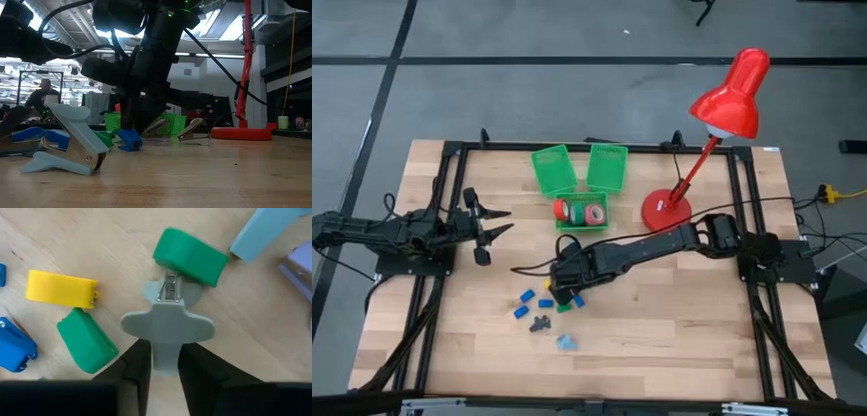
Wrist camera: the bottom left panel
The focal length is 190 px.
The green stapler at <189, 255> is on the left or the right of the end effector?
right

